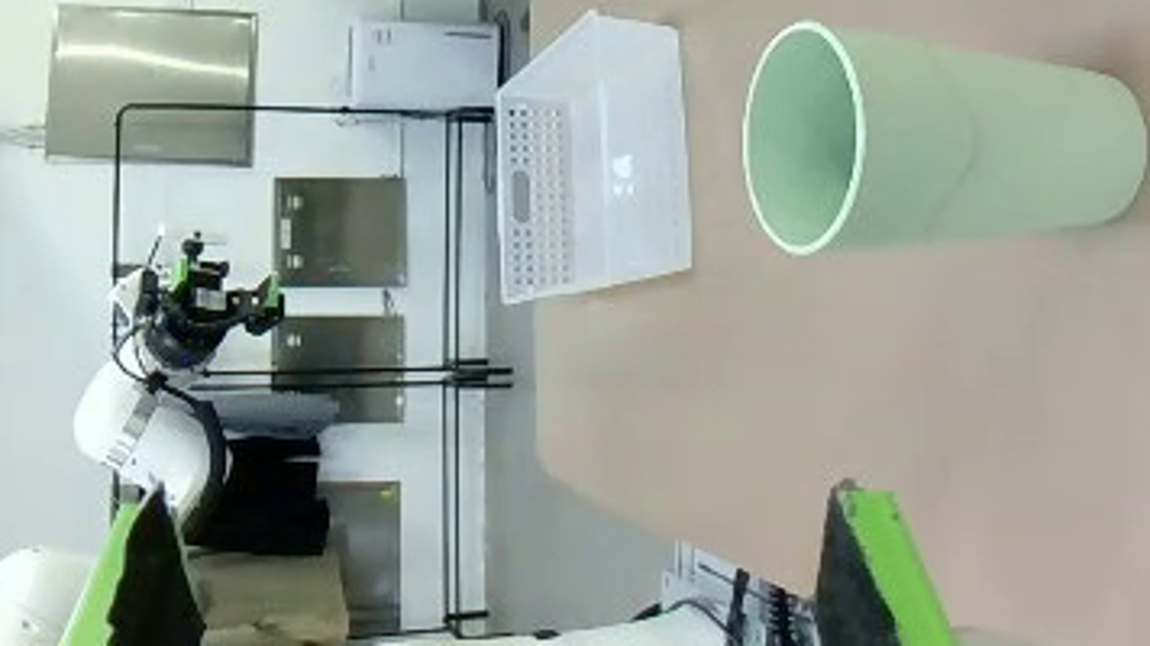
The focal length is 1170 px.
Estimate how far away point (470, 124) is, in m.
4.330
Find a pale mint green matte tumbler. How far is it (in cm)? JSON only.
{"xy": [883, 137], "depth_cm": 39.2}
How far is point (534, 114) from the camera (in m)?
1.113
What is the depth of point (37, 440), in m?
3.870
